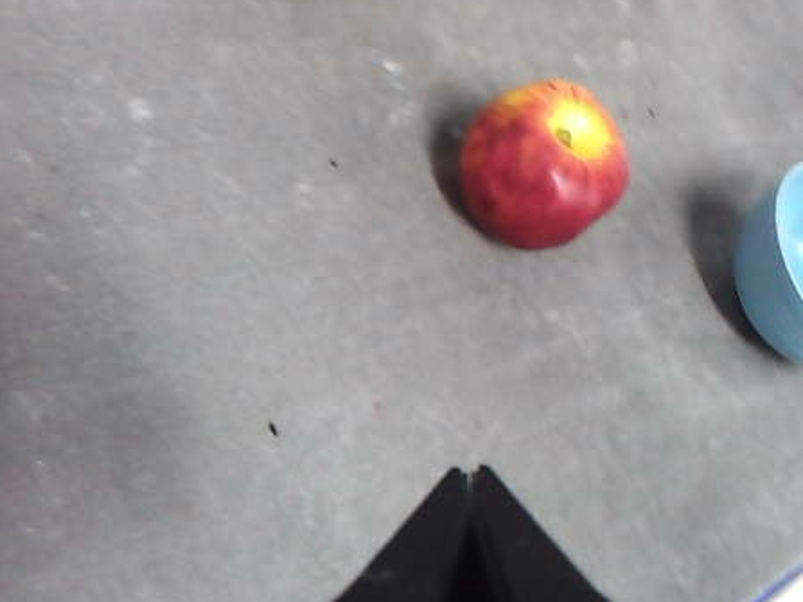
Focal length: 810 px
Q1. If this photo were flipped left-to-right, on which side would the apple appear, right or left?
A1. left

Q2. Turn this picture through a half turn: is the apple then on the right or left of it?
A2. left

